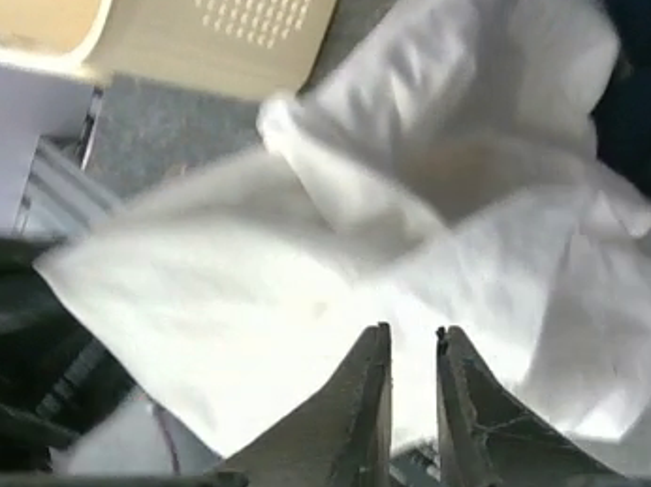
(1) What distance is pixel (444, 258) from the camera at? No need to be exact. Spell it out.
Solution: Twenty-one centimetres
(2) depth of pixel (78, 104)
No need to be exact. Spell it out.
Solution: Eighty-six centimetres
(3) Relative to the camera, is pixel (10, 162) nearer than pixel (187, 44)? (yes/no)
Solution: No
